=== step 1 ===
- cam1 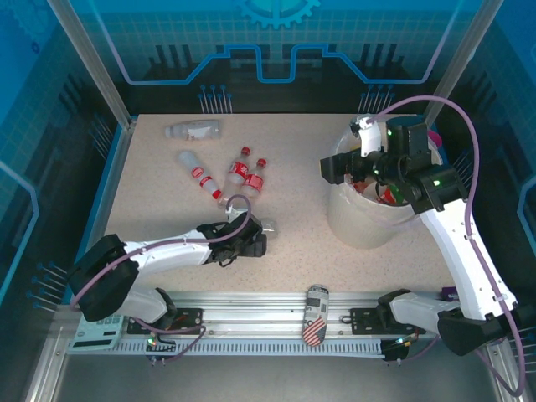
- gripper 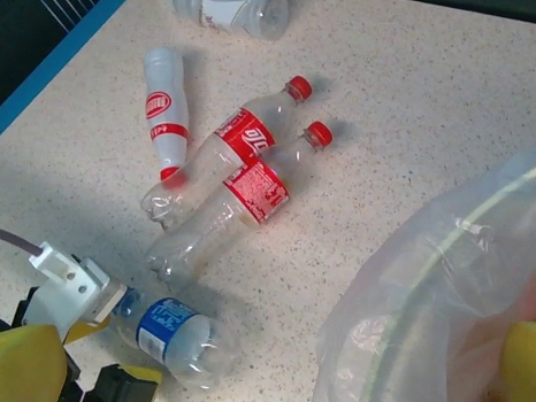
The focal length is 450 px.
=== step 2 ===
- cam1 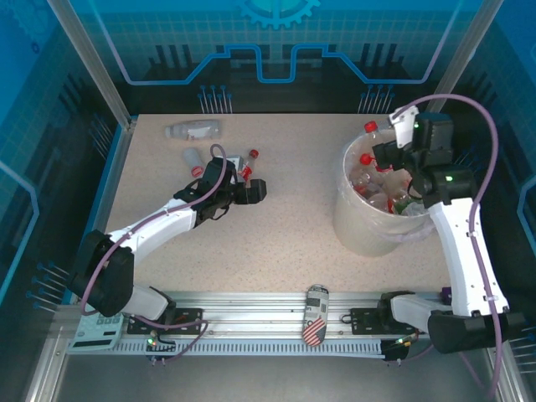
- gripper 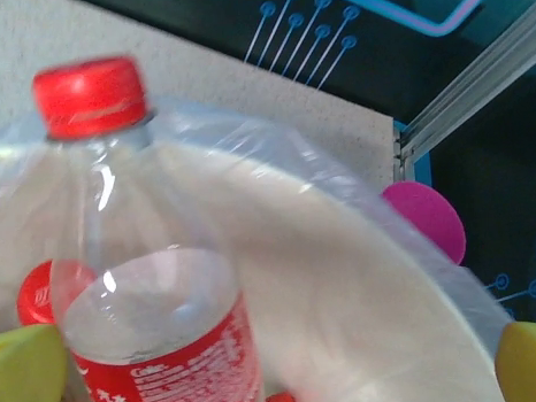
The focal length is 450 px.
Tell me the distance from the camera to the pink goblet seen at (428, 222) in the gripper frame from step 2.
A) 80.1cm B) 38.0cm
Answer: B
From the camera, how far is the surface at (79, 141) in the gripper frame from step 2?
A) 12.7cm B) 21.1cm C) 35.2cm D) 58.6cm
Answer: A
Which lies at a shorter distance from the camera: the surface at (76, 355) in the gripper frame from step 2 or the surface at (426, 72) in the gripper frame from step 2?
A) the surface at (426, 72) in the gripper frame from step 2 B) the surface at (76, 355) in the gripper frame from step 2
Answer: B
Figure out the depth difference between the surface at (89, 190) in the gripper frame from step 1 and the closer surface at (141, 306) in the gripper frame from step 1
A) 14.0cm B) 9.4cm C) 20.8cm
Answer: A
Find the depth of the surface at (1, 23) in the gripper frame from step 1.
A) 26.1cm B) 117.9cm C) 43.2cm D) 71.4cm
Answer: D
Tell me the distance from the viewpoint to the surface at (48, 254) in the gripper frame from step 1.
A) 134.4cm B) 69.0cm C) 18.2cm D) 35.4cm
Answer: D
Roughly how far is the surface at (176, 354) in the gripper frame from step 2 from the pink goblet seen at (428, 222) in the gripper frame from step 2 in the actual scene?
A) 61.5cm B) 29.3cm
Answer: B
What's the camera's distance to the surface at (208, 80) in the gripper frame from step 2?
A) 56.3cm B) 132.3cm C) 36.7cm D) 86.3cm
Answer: A
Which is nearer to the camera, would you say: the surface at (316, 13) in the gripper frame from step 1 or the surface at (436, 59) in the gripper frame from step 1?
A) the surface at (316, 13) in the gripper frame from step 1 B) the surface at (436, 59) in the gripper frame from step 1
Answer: B
